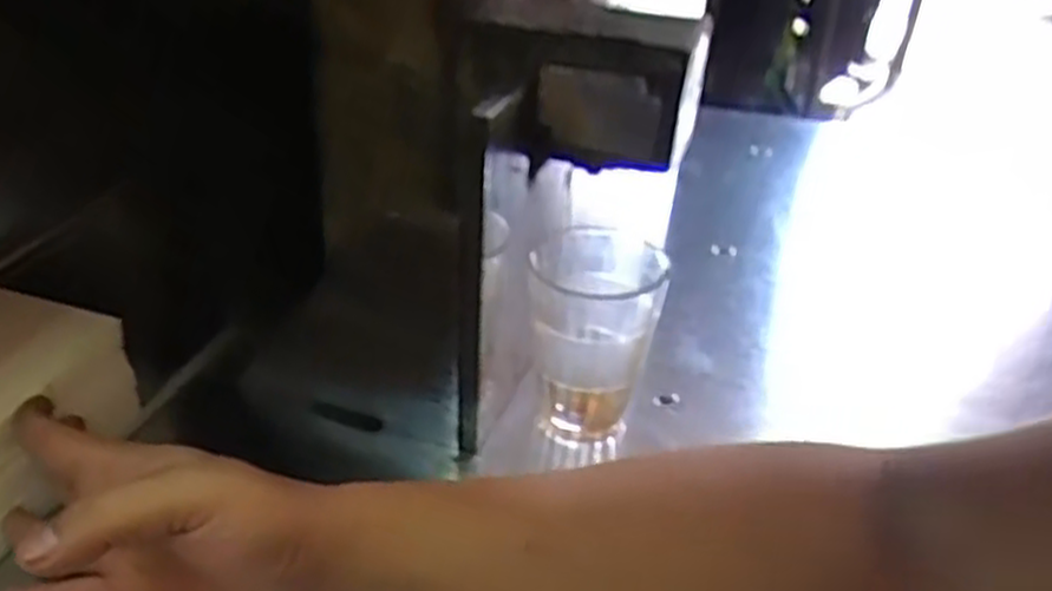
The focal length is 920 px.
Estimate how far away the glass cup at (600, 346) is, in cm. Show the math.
Edge pixels: (600, 226), (600, 462)
True span: about 12.6 cm
Span in the image = 462 - 226 = 236 px
Distance from the camera = focal length * true span / span in the image = 920 * 12.6 / 236 = 49.1 cm
